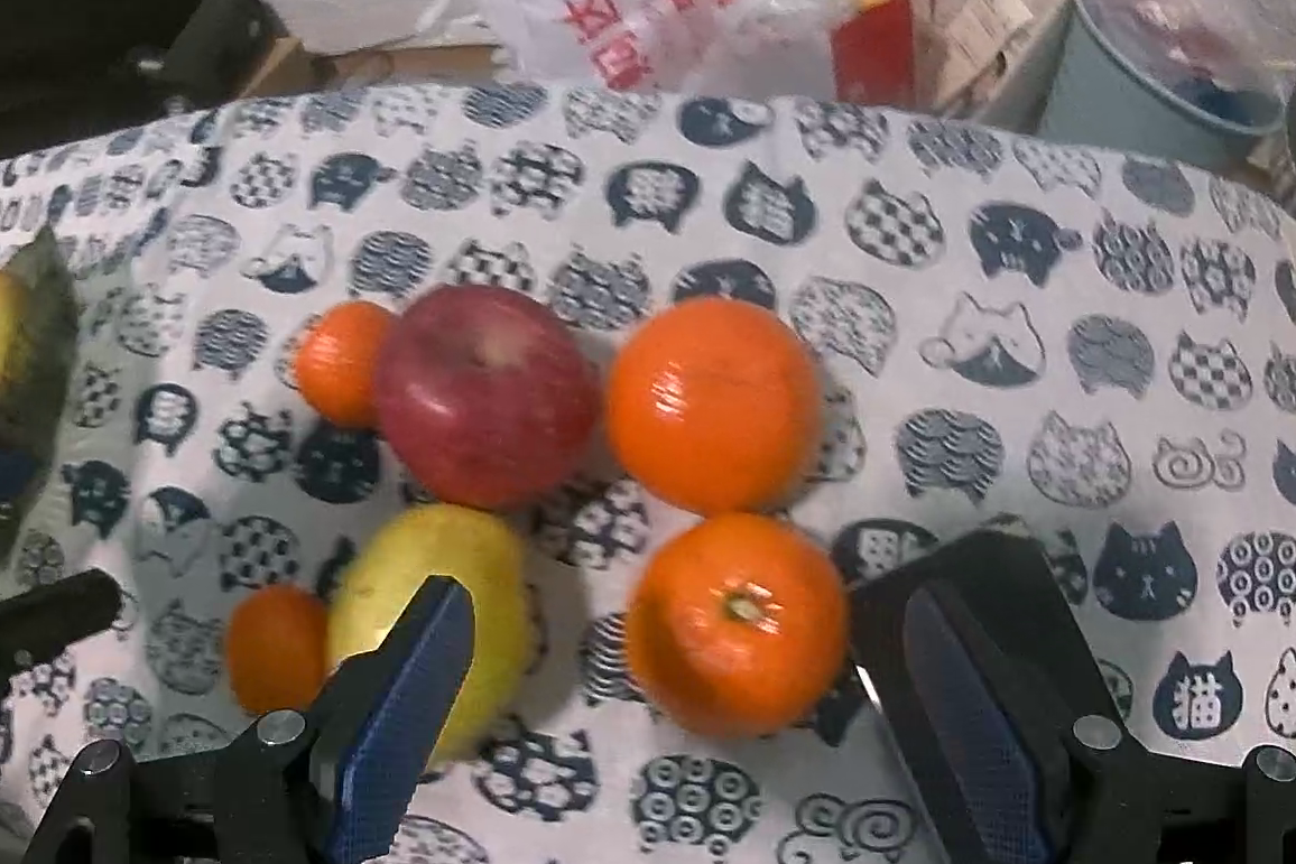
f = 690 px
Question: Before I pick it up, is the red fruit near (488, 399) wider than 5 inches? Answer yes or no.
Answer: no

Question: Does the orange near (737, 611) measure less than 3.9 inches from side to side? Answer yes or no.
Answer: yes

